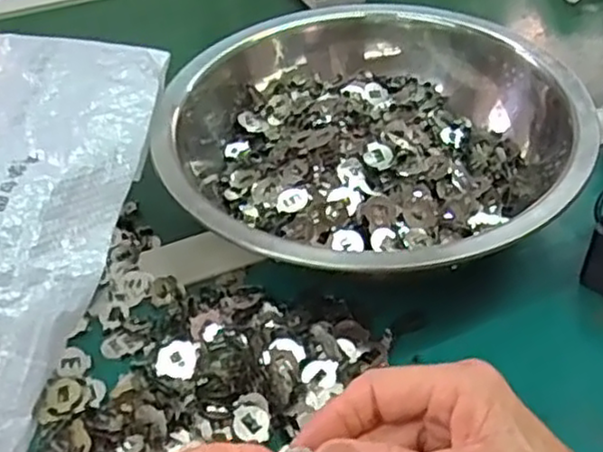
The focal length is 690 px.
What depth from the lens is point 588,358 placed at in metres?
0.360

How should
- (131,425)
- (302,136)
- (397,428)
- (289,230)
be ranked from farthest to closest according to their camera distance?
1. (302,136)
2. (289,230)
3. (131,425)
4. (397,428)

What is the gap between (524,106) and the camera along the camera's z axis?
1.519ft

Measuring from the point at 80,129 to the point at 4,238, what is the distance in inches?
2.75

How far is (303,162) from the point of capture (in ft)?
1.345

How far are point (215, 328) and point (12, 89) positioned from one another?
0.168m

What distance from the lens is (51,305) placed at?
304 mm

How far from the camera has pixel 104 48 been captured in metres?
0.416

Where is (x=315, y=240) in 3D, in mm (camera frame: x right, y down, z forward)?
(8, 8, 380)

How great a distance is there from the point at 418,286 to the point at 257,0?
41.3 centimetres

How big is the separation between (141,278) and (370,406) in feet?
0.645

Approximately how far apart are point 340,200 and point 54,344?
162 mm

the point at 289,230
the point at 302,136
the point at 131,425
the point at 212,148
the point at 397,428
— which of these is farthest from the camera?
the point at 212,148

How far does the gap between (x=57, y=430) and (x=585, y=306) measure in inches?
11.33

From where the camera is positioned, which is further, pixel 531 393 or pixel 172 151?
pixel 172 151

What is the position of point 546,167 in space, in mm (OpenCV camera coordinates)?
(161, -38, 441)

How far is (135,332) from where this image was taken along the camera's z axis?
0.401 m

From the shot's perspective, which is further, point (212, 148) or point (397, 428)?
point (212, 148)

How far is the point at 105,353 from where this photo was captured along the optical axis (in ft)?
1.289

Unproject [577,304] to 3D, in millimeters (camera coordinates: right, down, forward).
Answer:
(160, 45, 390)

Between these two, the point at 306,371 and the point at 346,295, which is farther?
the point at 346,295

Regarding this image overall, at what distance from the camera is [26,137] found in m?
0.351

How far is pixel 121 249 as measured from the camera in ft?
1.476
